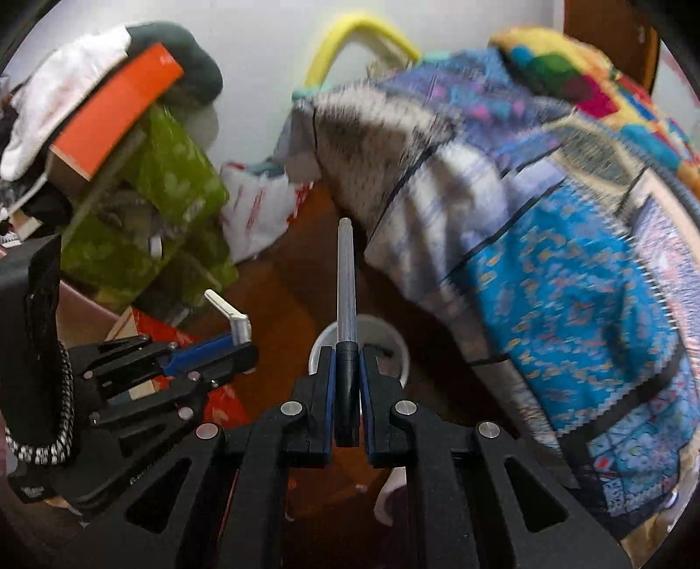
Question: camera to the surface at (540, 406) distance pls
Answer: 217 millimetres

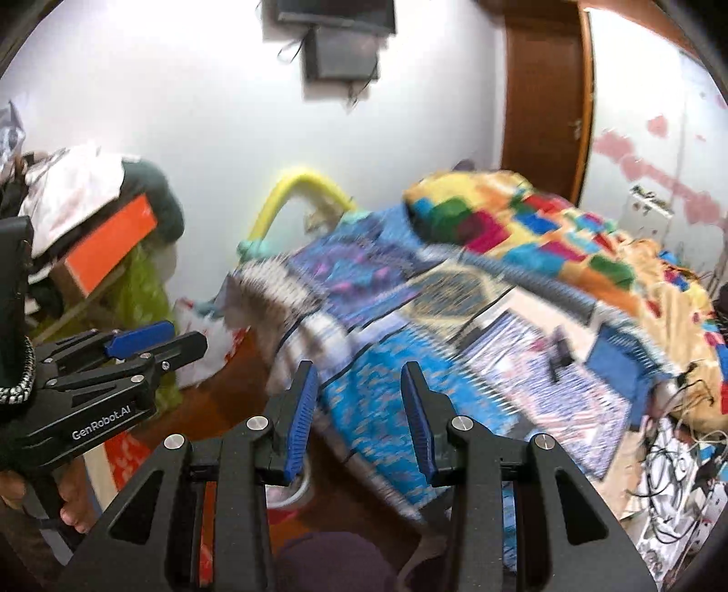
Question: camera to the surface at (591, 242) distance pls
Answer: 659 millimetres

